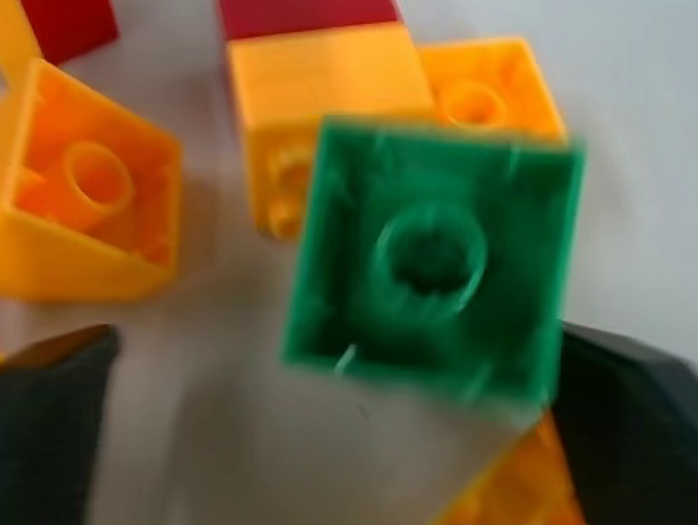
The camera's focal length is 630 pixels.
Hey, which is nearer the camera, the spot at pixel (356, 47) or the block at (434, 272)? the block at (434, 272)
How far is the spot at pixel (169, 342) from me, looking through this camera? ~4.4 inches
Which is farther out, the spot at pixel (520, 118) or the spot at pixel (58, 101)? the spot at pixel (520, 118)
